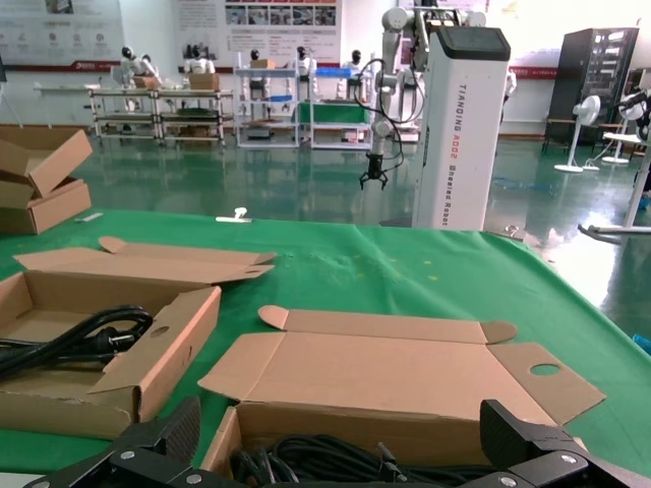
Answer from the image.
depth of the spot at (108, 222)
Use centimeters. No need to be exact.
80 cm or so.
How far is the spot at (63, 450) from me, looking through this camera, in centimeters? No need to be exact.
Approximately 32 cm.
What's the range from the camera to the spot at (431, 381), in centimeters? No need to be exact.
Maybe 36 cm.
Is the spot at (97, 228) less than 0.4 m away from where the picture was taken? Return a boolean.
false
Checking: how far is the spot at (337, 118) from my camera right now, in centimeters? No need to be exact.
It's about 484 cm away.
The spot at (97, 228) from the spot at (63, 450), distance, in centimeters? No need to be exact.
Best guess: 55 cm.
